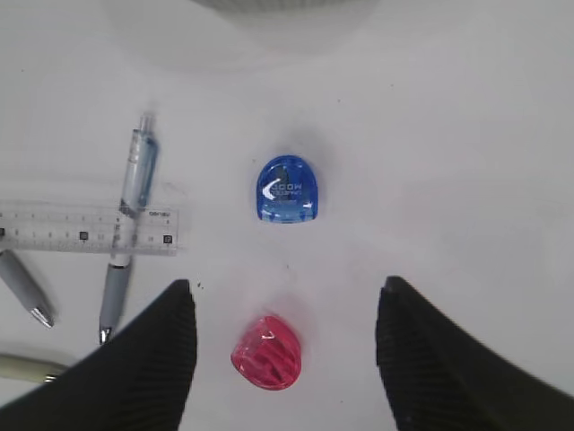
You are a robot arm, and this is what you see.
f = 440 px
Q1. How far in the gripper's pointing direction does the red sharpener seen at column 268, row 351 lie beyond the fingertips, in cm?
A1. 10.7 centimetres

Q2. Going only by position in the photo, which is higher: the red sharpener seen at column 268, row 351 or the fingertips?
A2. the fingertips

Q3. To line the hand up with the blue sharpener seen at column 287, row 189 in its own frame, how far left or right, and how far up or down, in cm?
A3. right by 0.4 centimetres, then down by 2.7 centimetres

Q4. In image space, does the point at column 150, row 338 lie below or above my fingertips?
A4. below

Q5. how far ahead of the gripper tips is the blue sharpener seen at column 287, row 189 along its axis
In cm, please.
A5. 13.3 centimetres

